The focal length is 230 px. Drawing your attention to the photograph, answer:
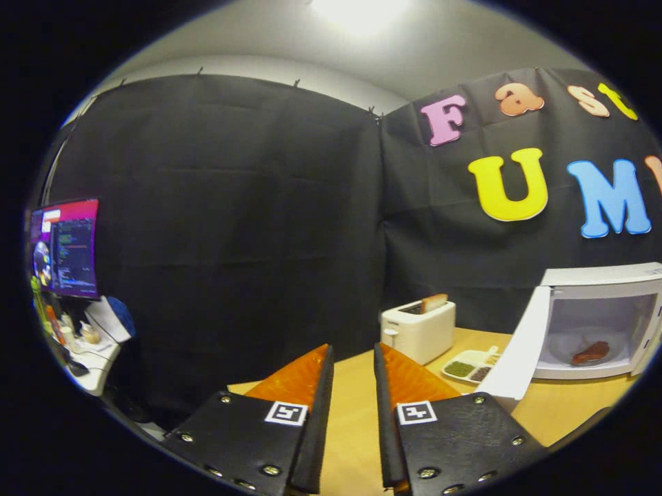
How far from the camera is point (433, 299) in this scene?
1.671 feet

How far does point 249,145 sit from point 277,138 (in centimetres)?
13.3

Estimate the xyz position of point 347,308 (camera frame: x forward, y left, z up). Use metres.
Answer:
(0.932, -0.065, -0.299)

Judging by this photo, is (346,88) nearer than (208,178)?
No

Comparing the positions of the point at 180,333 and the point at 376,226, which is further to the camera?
the point at 376,226

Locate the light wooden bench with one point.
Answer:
[350, 386]

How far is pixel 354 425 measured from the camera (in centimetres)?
27.0

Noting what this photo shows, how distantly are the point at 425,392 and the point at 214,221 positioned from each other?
0.84 m

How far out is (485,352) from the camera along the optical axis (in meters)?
0.43

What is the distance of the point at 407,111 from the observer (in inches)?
39.83

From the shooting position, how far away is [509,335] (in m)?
0.51

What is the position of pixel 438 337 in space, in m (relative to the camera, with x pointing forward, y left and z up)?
(0.480, -0.265, -0.258)

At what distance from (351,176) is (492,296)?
2.796 ft

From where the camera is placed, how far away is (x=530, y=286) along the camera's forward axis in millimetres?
522

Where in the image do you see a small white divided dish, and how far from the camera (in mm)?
(469,365), 387 mm

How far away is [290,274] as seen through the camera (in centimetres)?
85.3

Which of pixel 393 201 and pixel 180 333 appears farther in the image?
pixel 393 201

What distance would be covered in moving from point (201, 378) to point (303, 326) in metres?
0.52

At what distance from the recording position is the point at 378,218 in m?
1.05
